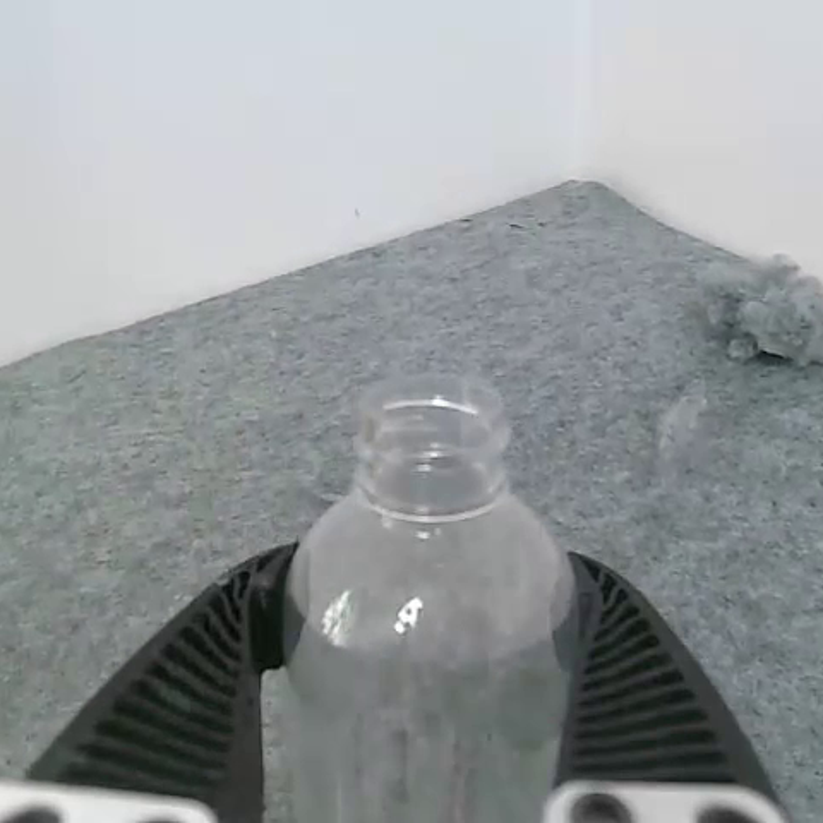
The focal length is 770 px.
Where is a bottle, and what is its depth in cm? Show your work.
Location: (431, 616)
Opposite edges: (285, 599), (573, 599)
Size in the image = 573 - 285 = 288 px
True size ≈ 4.2 cm
Distance = focal length · true size / size in the image = 770 · 4.2 / 288 = 11.2 cm
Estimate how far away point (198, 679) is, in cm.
9.3
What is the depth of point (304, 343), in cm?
46.8
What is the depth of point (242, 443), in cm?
39.4
